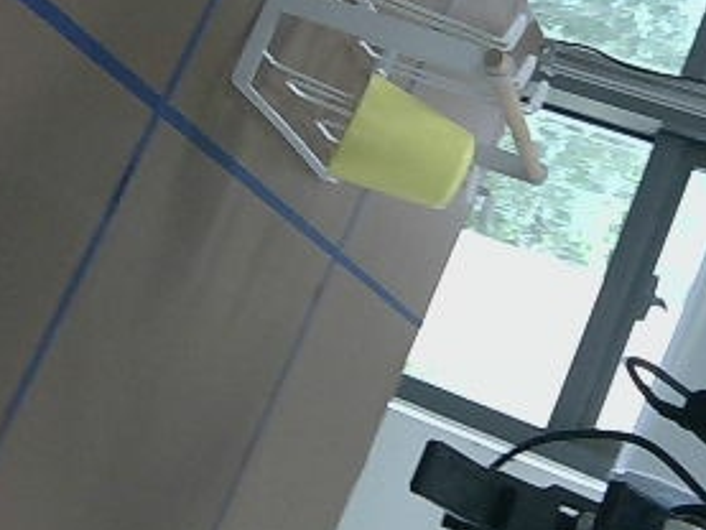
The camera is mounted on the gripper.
Find the distance between the point at [256, 194] and the camera. Answer in centimetres.
Answer: 104.3 cm
What's the depth of the point at [6, 329] in this frame in centimetres?
Answer: 74.6 cm
Are the camera and the point at [595, 54] separated by more than 81 cm?
Answer: yes
What's the camera's distance to the point at [118, 521] in centimetres?
Answer: 104.5 cm
